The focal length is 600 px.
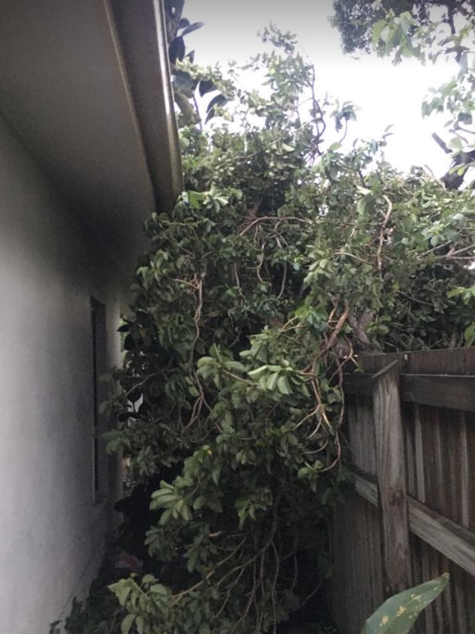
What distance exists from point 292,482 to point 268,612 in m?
0.77

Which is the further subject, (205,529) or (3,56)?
(205,529)

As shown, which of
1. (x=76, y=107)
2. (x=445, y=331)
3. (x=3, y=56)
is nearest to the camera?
(x=3, y=56)

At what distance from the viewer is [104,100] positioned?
8.65ft

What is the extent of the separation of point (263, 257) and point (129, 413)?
1480 mm

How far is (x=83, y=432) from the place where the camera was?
181 inches

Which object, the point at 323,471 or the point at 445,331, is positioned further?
the point at 445,331

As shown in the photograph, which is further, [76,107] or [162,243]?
[162,243]

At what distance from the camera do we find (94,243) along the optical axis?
5551 millimetres

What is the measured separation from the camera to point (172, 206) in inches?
161

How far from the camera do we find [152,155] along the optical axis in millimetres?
3328

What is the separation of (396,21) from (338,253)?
120 centimetres

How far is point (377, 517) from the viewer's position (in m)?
2.97

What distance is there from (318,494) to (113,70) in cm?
235

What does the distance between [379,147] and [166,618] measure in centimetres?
299

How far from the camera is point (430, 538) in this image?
2.22 meters

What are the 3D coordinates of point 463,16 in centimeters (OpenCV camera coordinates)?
(150, -199, 397)

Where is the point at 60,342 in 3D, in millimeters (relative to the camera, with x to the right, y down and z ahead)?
(-1148, 168, 3889)

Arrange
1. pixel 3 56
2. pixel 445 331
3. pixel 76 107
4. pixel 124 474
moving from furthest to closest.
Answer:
pixel 124 474 > pixel 445 331 > pixel 76 107 > pixel 3 56

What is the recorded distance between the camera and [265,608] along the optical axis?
345 centimetres

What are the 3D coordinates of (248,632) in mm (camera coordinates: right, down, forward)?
(60, 1746, 3322)

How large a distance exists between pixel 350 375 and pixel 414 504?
40.2 inches

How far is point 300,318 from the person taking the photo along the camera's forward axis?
2826 mm
